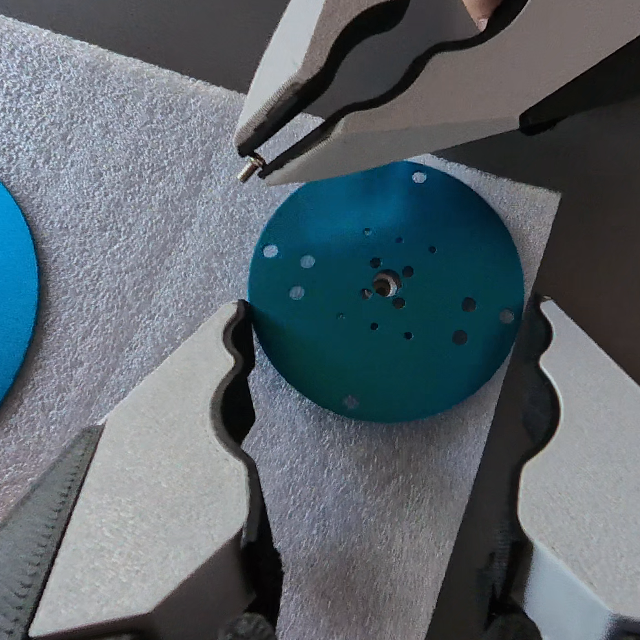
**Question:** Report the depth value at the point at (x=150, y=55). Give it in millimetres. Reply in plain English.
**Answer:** 194 mm from the camera.

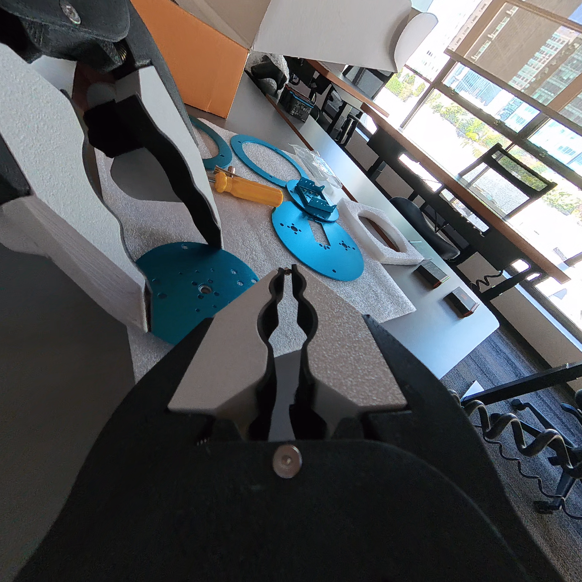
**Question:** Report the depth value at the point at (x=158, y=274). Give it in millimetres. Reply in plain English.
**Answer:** 138 mm from the camera.

